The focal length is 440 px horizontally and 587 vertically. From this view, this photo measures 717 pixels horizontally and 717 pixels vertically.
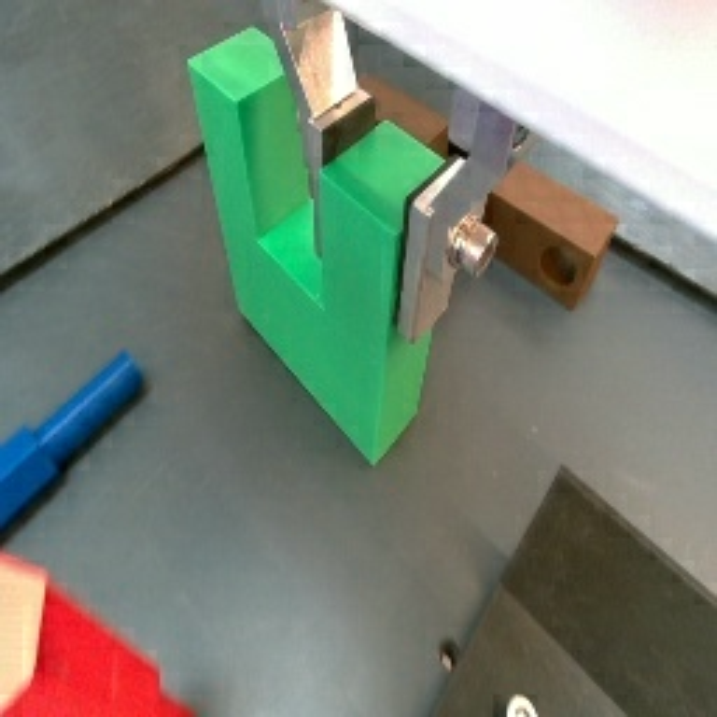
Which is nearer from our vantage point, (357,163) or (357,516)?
(357,163)

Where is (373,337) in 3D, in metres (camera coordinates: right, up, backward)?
(0.009, 0.007, -0.160)

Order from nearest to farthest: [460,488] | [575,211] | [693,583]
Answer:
[693,583] → [460,488] → [575,211]

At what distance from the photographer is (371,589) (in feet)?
0.552

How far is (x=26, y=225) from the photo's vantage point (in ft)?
0.819

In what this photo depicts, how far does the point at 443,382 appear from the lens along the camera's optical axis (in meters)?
0.214

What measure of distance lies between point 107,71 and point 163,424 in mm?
184

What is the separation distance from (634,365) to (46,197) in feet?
1.087

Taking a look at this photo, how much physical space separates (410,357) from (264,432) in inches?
2.84

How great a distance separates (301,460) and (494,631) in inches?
3.62

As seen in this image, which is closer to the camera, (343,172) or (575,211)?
(343,172)

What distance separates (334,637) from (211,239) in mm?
187

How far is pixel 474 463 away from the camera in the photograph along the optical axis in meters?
0.193

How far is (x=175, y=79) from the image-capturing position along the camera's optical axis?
0.295 metres

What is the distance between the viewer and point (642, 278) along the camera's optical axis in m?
0.247

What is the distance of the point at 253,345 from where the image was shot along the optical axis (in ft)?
0.742

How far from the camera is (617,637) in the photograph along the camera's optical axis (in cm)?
14.2

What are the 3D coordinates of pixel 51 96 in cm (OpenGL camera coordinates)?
(-17.6, 11.7, -25.6)

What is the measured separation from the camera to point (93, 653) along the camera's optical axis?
0.084 metres

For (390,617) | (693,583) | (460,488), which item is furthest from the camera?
(460,488)

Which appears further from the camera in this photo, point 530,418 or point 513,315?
point 513,315

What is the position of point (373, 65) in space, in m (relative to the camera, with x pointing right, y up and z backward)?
(0.018, 0.169, -0.332)

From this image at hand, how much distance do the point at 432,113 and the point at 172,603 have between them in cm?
24.5
